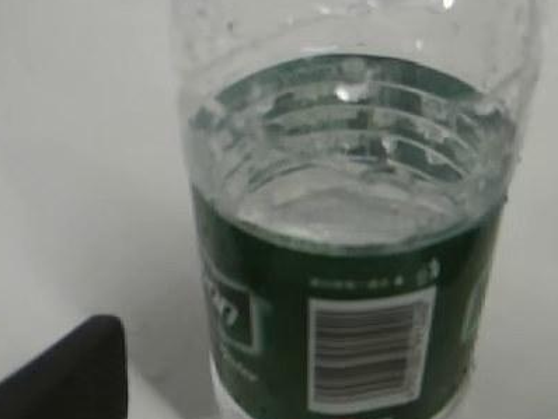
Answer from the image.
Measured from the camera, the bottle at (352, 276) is 106 mm away.
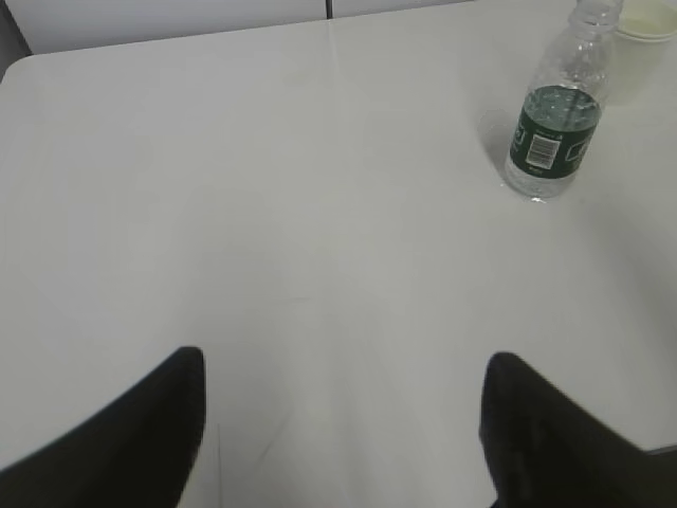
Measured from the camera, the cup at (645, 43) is 517 mm away.
